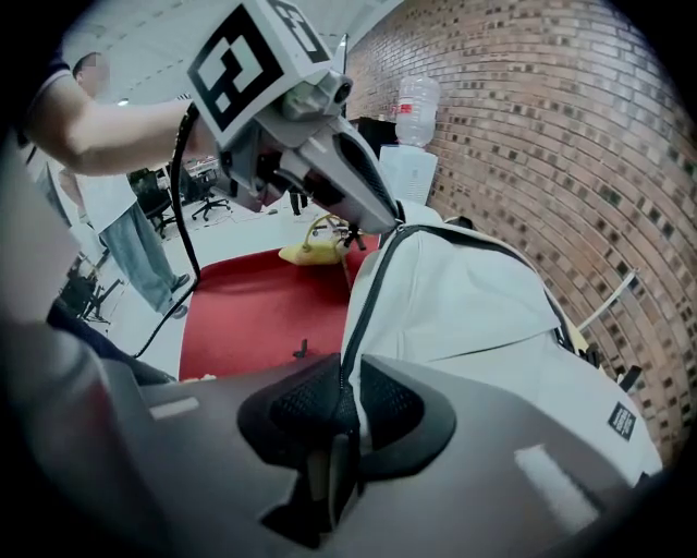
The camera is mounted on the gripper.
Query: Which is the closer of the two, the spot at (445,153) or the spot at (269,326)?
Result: the spot at (269,326)
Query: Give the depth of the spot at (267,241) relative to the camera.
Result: roughly 1.537 m
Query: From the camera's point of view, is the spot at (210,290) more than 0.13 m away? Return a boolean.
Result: true
